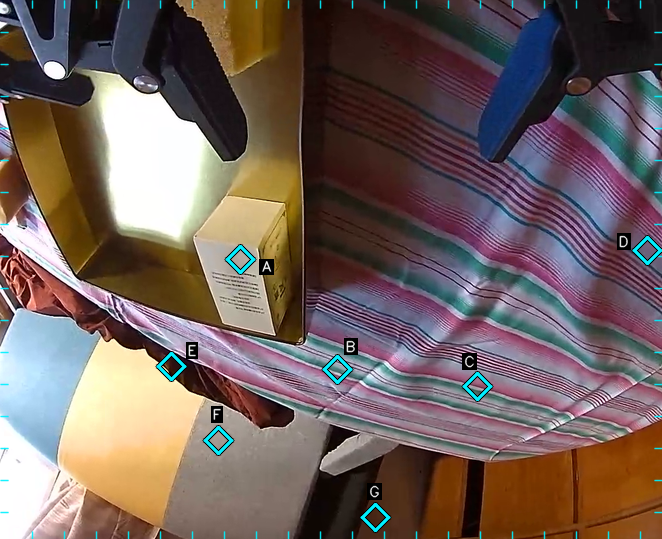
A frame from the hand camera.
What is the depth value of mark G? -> 1.037 m.
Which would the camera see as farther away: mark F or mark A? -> Mark F.
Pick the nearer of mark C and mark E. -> Mark C.
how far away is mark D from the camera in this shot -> 0.190 m.
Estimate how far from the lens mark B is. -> 0.403 m.
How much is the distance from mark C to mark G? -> 1.008 m.
